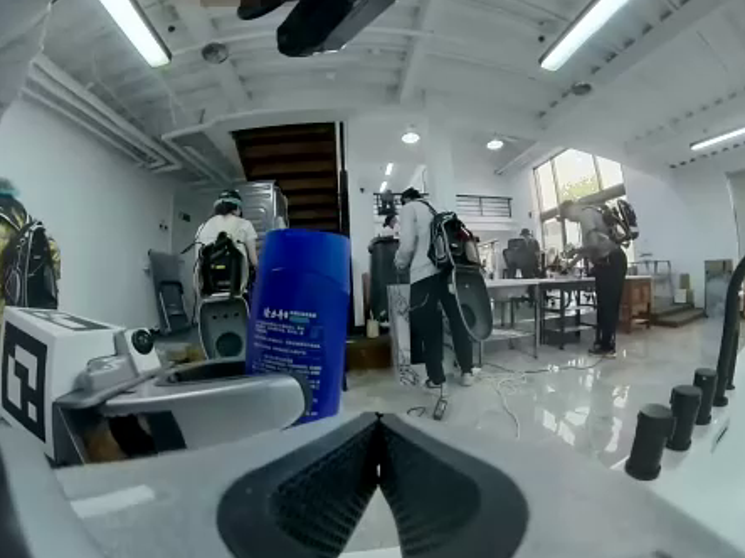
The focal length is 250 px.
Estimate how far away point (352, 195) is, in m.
2.643
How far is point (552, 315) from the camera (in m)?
2.791
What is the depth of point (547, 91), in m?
2.101
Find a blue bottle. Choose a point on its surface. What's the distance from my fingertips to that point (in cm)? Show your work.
Where the fingertips would meet: at (363, 409), depth ≈ 10.7 cm
Blue bottle: at (298, 318), depth ≈ 12.8 cm
Forward = object depth − fingertip depth = 12.8 − 10.7 = 2.1 cm
Right of the fingertips ≈ -3.5 cm
Down from the fingertips ≈ -3.8 cm
Straight-line distance = √(forward² + right² + down²) = √(2.1² + (-3.5)² + (-3.8)²) = 5.6 cm
